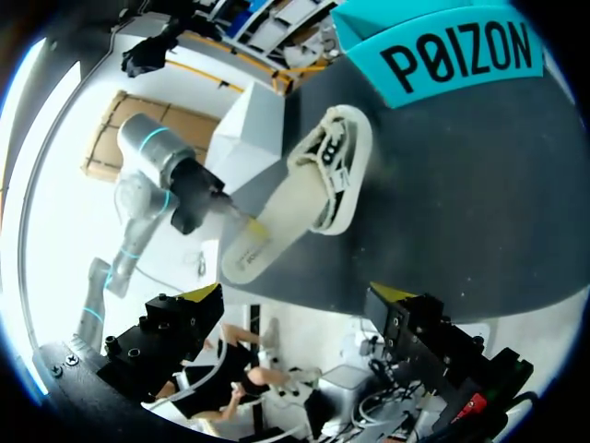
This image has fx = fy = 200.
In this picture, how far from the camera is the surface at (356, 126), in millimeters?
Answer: 310 millimeters, roughly.
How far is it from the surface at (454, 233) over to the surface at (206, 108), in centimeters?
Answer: Roughly 199.6 centimeters in a straight line.
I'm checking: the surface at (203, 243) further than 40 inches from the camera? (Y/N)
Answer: Y
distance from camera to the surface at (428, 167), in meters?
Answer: Approximately 0.240 meters.
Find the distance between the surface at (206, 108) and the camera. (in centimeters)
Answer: About 150.5 centimeters from the camera.
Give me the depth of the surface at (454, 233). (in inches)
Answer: Maybe 7.8 inches.
